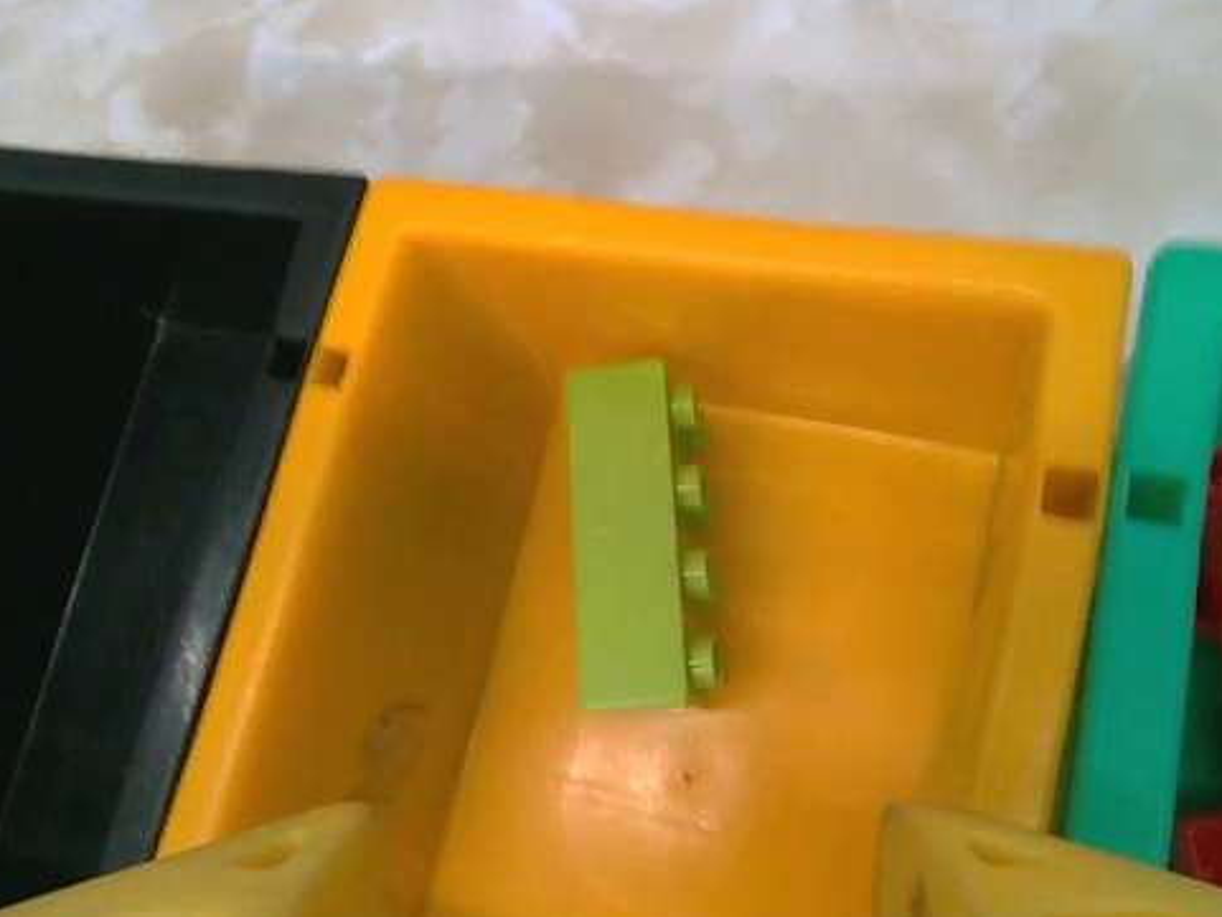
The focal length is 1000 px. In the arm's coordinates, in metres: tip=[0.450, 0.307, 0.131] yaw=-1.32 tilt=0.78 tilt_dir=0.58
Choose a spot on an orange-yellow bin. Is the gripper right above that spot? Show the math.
Orange-yellow bin: pixel (450, 361)
Where the gripper would land: (802, 802)
Offset right in the image ≈ -0.054 m
Offset up in the image ≈ 0.080 m
Image right, in the arm's axes = (cos(yaw), sin(yaw)) = (cos(-1.32), sin(-1.32)) = (0.248, -0.969)
Image up, in the arm's axes = (-sin(yaw), cos(yaw)) = (0.969, 0.248)
Move = offset right × image right + offset up × image up = -0.054 × (0.248, -0.969) + 0.080 × (0.969, 0.248) = (0.064, 0.072) m
Target = tip + move = (0.450, 0.307) + (0.064, 0.072) = (0.514, 0.379) m
Length of the move = √(0.064² + 0.072²) = 0.096 m
Lined up (within 0.02 m)? 0.096 ≥ 0.02, so no
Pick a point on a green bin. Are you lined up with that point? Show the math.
Green bin: pixel (1131, 516)
Where the gripper would land: (802, 802)
Offset right in the image ≈ 0.053 m
Offset up in the image ≈ 0.038 m
Image right, in the arm's axes = (cos(yaw), sin(yaw)) = (cos(-1.32), sin(-1.32)) = (0.248, -0.969)
Image up, in the arm's axes = (-sin(yaw), cos(yaw)) = (0.969, 0.248)
Move = offset right × image right + offset up × image up = 0.053 × (0.248, -0.969) + 0.038 × (0.969, 0.248) = (0.050, -0.042) m
Target = tip + move = (0.450, 0.307) + (0.050, -0.042) = (0.500, 0.265) m
Length of the move = √(0.050² + (-0.042)²) = 0.065 m
Lined up (within 0.02 m)? 0.065 ≥ 0.02, so no
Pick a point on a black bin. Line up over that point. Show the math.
Black bin: pixel (97, 166)
Where the gripper would land: (802, 802)
Offset right in the image ≈ -0.117 m
Offset up in the image ≈ 0.118 m
Image right, in the arm's axes = (cos(yaw), sin(yaw)) = (cos(-1.32), sin(-1.32)) = (0.248, -0.969)
Image up, in the arm's axes = (-sin(yaw), cos(yaw)) = (0.969, 0.248)
Move = offset right × image right + offset up × image up = -0.117 × (0.248, -0.969) + 0.118 × (0.969, 0.248) = (0.085, 0.143) m
Target = tip + move = (0.450, 0.307) + (0.085, 0.143) = (0.535, 0.450) m
Length of the move = √(0.085² + 0.143²) = 0.166 m
Lined up to begin with (within 0.02 m)? 0.166 ≥ 0.02, so no
